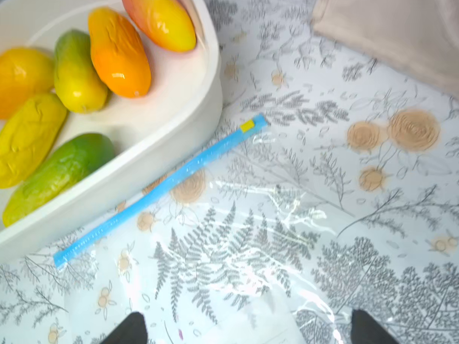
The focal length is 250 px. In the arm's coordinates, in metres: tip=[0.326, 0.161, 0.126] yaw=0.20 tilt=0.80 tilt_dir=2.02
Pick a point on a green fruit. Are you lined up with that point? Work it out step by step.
Green fruit: at (86, 152)
Going straight down, the gripper lands at: (281, 294)
Offset right in the image ~ -0.192 m
Offset up in the image ~ 0.123 m
Image right, in the arm's axes = (cos(yaw), sin(yaw)) = (cos(0.20), sin(0.20)) = (0.980, 0.199)
Image up, in the arm's axes = (-sin(yaw), cos(yaw)) = (-0.199, 0.980)
Move = offset right * image right + offset up * image up = -0.192 * (0.980, 0.199) + 0.123 * (-0.199, 0.980) = (-0.213, 0.082) m
Goal = tip + move = (0.326, 0.161) + (-0.213, 0.082) = (0.113, 0.243) m
Distance to move = sqrt((-0.213)**2 + 0.082**2) = 0.228 m
Lined up (within 0.02 m)? 0.228 >= 0.02, so no
